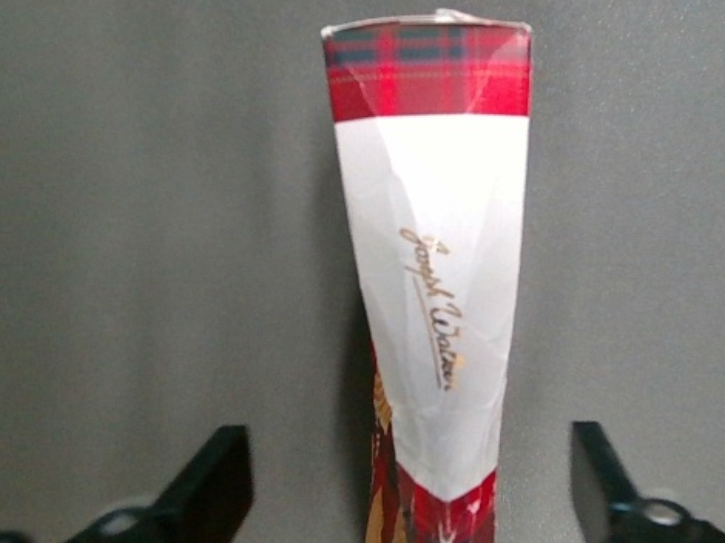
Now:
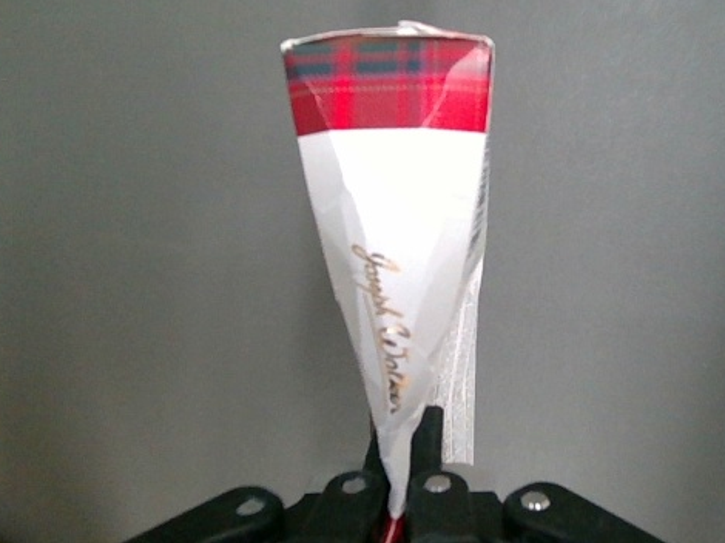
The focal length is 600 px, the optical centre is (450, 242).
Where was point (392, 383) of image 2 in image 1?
moved
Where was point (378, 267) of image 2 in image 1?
moved
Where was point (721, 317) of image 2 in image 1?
out of view
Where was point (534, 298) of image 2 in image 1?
[631, 378]
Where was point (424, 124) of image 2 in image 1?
moved
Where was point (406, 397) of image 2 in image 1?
moved
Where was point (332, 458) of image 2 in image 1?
out of view
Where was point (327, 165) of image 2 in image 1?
moved
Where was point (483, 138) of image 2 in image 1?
moved
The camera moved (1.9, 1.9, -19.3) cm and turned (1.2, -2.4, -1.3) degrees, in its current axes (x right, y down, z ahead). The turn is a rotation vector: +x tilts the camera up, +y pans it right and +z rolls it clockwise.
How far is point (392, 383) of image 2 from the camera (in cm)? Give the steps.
Same point in image 1: it moved, so can't triangulate
Depth by eye ≈ 12.3 cm
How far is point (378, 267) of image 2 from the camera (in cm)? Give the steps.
Same point in image 1: it moved, so can't triangulate
Depth by eye ≈ 11.9 cm
